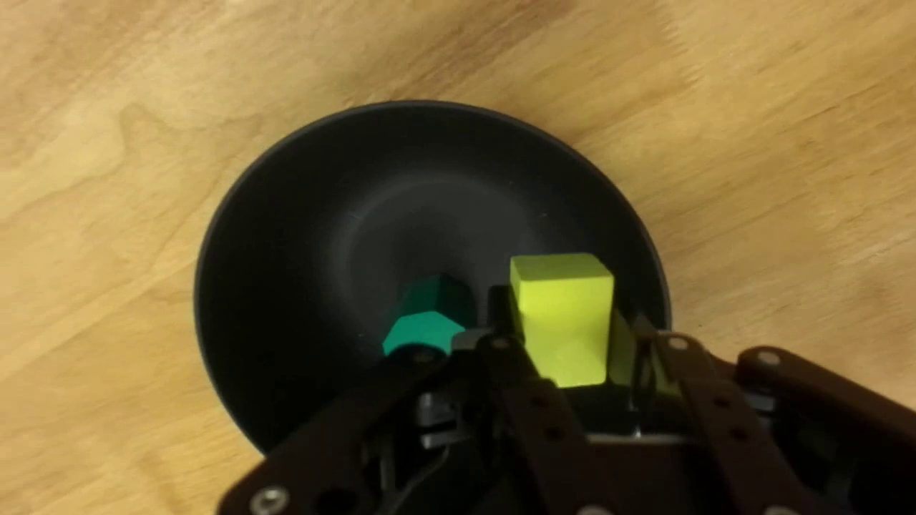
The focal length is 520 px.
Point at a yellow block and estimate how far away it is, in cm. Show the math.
Position in the image: (569, 330)
Opposite edges: (561, 254), (568, 387)
Apparent size = √((568 - 561)² + (387 - 254)²) = 133 px
Real size ≈ 4.2 cm
Depth = focal length × real size / apparent size = 520 × 4.2 / 133 = 16.4 cm
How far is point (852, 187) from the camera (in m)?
0.227
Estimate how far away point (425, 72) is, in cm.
22.2
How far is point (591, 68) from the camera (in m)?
0.218
